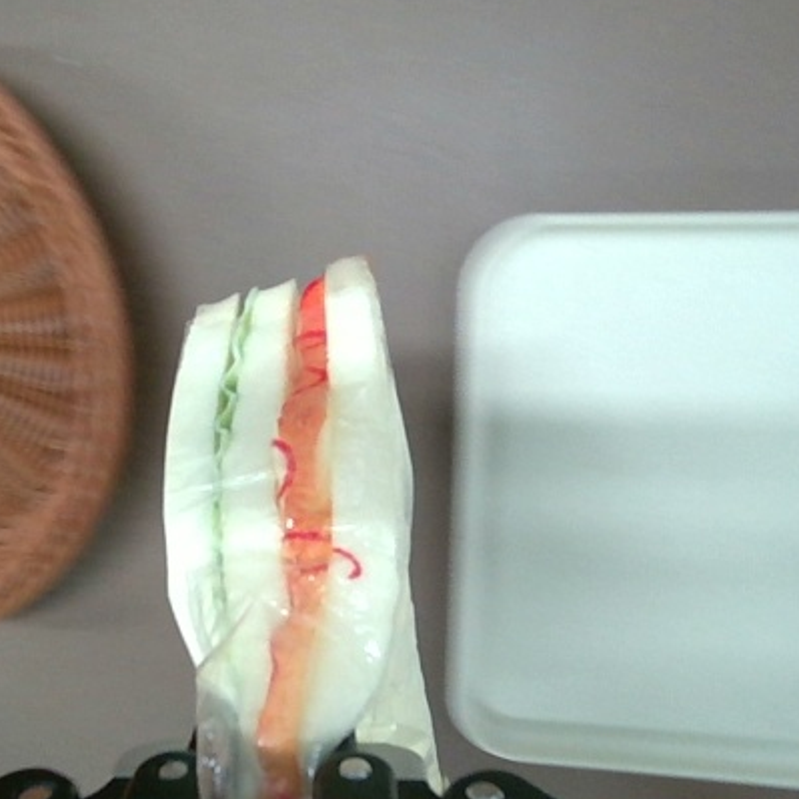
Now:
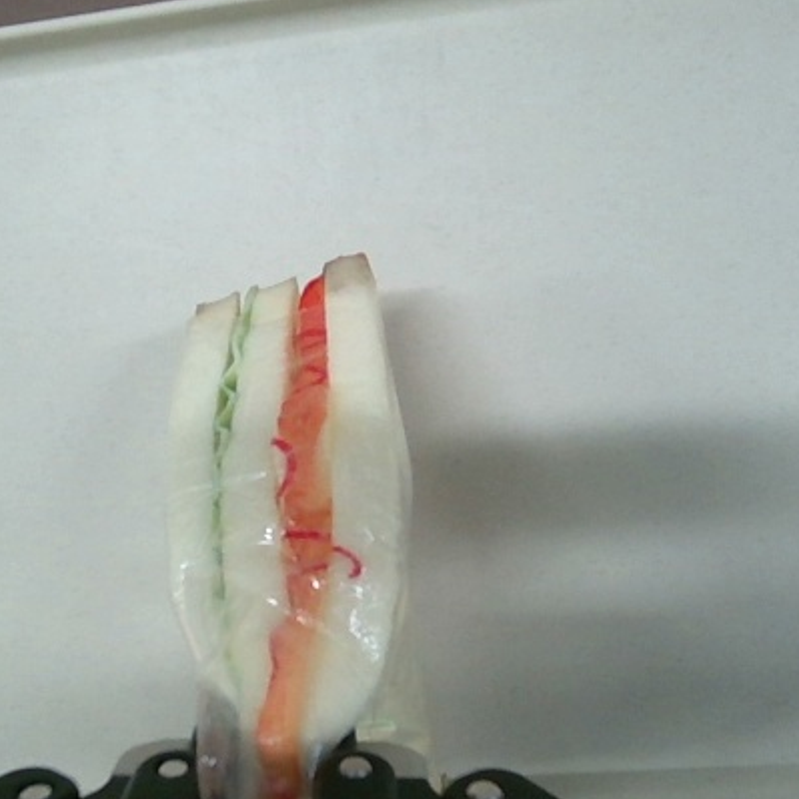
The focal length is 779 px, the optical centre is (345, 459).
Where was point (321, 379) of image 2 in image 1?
moved
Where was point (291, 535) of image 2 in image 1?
moved
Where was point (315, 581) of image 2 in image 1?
moved
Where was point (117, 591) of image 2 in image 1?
[688, 591]
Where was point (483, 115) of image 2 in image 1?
out of view
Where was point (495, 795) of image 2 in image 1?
on the gripper
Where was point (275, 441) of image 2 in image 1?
moved
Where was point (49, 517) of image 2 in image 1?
[651, 535]
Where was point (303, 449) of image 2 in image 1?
moved
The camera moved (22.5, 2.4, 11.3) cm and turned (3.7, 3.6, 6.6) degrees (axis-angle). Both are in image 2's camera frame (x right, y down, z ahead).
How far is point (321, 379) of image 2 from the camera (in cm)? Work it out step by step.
Match in image 1: it moved, so can't triangulate
Depth: about 16.3 cm
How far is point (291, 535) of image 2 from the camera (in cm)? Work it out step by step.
Match in image 1: it moved, so can't triangulate
Depth: about 14.2 cm
